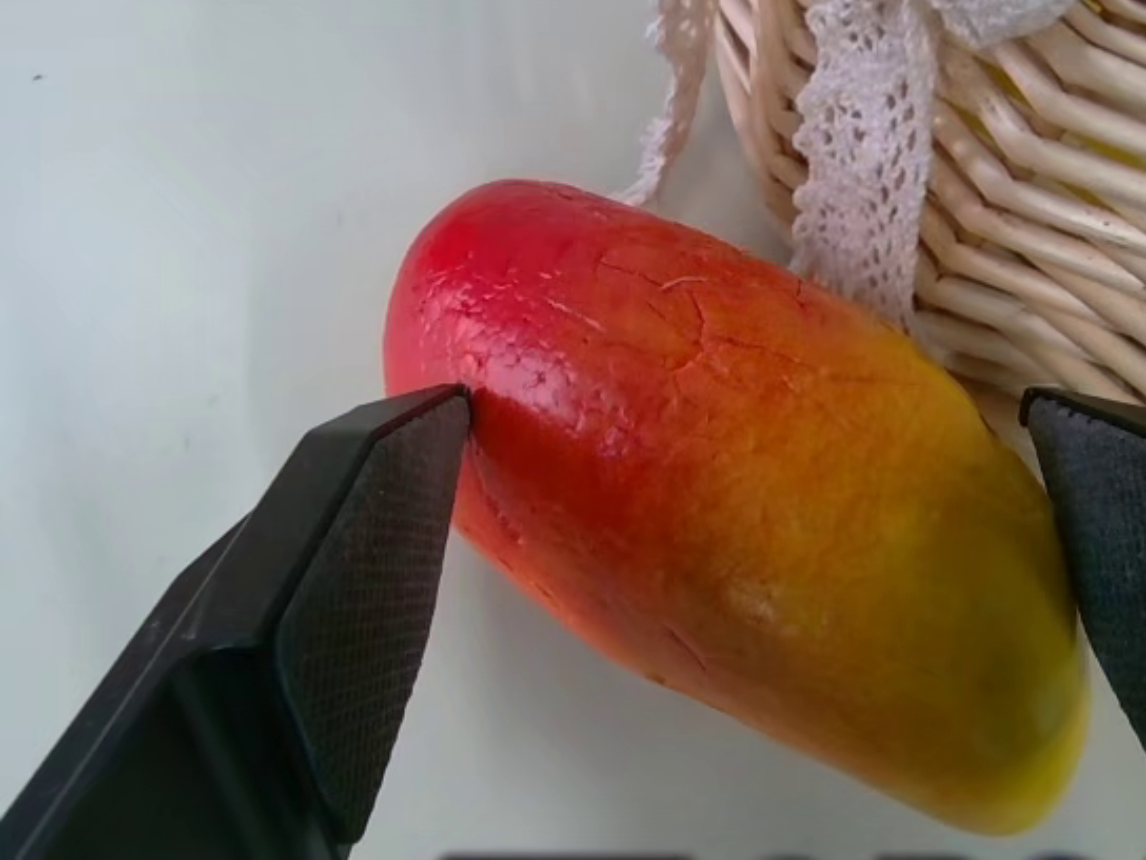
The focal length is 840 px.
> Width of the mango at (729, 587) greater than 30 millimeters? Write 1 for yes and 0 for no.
1
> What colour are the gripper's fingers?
The gripper's fingers are black.
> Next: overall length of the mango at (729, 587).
I'd guess 94 millimeters.
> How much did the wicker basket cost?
I can't tell the basket's price from a photo.
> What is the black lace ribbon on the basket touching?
The lace is white, not black.
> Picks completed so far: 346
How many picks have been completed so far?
346 picks
